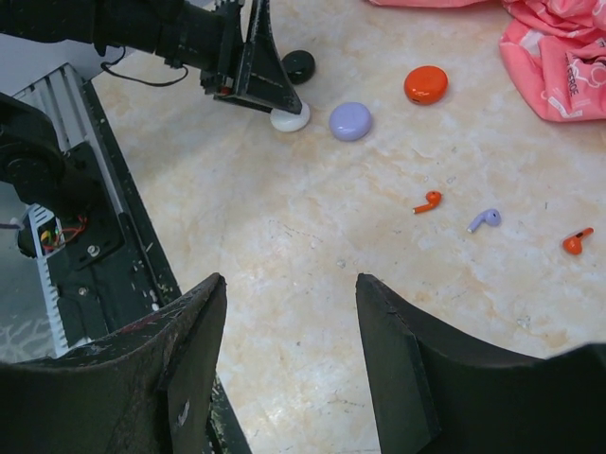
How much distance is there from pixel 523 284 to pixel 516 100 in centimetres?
21.1

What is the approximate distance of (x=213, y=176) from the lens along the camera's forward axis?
46.8 centimetres

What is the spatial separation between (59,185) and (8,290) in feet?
0.533

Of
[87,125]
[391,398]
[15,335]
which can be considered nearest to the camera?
[391,398]

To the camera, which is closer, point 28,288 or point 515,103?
point 515,103

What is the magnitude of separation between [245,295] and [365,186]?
17.5 cm

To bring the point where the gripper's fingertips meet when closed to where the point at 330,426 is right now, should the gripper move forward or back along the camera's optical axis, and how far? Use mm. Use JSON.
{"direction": "forward", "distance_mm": 176}

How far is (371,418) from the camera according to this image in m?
0.320

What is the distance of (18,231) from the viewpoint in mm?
504

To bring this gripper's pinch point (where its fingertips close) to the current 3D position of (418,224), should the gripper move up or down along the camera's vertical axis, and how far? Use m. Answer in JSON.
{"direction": "up", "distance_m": 0.026}

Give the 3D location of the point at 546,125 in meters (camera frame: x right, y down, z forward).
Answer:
(0.258, -0.111, 0.388)

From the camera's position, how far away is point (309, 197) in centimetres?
42.2

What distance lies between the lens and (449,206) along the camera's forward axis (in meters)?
0.379

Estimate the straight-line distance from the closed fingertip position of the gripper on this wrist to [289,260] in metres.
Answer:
0.249

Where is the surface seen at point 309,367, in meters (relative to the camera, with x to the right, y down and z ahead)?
(0.006, 0.130, 0.349)

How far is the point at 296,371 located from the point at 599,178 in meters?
0.346

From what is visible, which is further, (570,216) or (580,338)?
(570,216)

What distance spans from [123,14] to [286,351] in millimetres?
340

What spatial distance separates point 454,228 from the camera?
1.210 ft

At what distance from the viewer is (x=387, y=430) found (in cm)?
9.9

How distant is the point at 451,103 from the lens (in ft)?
1.403

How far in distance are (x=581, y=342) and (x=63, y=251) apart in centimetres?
56.5

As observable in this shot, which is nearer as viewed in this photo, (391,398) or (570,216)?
(391,398)

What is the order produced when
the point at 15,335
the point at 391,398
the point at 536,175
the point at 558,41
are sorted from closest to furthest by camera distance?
1. the point at 391,398
2. the point at 536,175
3. the point at 558,41
4. the point at 15,335

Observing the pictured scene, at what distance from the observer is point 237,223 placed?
43.1 cm

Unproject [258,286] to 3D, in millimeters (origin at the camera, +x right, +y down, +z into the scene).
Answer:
(-48, 59, 394)

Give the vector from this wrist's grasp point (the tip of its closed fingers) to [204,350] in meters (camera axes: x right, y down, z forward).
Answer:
(-0.026, 0.016, -0.039)
